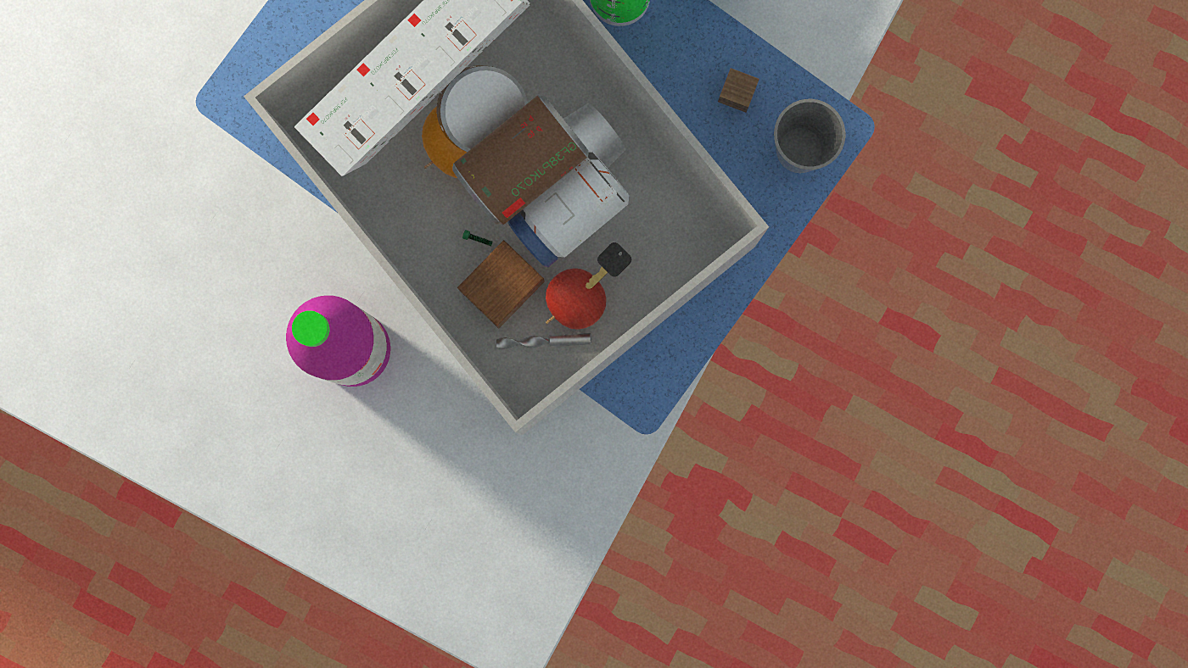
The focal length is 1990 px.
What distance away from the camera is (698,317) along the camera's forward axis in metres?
1.997

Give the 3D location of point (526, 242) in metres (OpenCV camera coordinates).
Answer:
(-0.063, -0.086, 1.870)

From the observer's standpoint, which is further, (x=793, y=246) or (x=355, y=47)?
(x=793, y=246)

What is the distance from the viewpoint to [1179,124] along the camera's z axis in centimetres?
291.7

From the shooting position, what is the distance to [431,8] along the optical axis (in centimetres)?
172.2

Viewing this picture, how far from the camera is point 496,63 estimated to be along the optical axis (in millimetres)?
2011

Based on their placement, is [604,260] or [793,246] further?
[793,246]

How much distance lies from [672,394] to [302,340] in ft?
1.459

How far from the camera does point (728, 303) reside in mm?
1997

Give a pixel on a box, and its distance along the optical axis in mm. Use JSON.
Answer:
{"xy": [402, 77], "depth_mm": 1731}

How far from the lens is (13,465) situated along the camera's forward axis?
2.887 meters

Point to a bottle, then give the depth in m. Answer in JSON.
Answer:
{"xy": [338, 342], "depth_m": 1.762}

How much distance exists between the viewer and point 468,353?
78.41 inches

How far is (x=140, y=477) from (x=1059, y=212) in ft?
4.903

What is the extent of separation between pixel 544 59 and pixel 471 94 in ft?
0.493

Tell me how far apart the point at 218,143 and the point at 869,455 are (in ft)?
4.029

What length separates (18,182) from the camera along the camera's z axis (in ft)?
6.586

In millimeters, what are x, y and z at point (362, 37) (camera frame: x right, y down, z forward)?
(-223, -286, 1923)

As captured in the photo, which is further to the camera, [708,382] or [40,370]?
[708,382]
